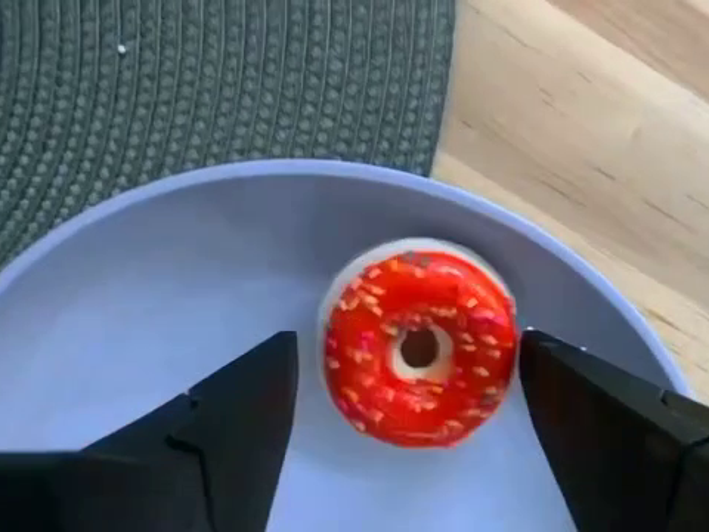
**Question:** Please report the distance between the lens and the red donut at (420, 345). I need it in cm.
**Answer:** 10.5

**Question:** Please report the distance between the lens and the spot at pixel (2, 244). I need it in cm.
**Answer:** 13.8

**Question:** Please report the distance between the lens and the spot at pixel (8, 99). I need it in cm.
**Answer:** 13.1

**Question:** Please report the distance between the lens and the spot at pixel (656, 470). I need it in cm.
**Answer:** 6.2

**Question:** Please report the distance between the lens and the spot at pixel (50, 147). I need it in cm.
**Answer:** 13.2

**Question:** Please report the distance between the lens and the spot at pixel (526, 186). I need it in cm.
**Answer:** 12.3

